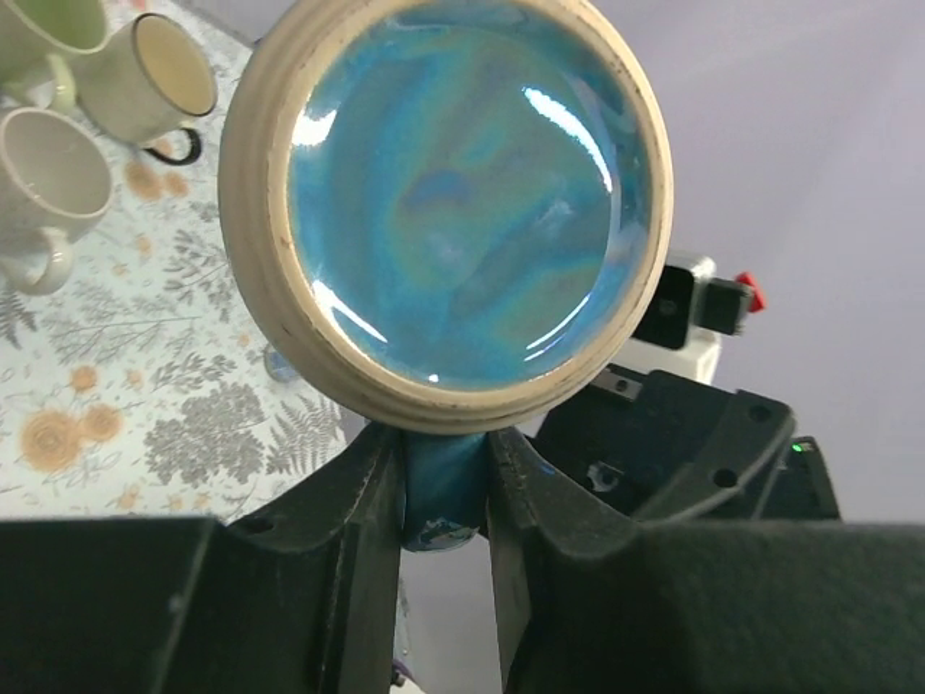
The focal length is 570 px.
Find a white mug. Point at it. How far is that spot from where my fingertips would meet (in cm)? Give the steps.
Where the fingertips would meet: pixel (445, 421), depth ≈ 14.9 cm
White mug: pixel (55, 180), depth ≈ 41.1 cm
Forward = object depth - fingertip depth = 41.1 - 14.9 = 26.2 cm
Right of the fingertips ≈ -28.9 cm
Down from the fingertips ≈ -14.4 cm
Straight-line distance = sqrt(forward^2 + right^2 + down^2) = sqrt(26.2^2 + (-28.9)^2 + (-14.4)^2) = 41.6 cm
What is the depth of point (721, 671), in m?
0.03
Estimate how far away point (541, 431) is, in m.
0.27
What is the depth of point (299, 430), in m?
0.68
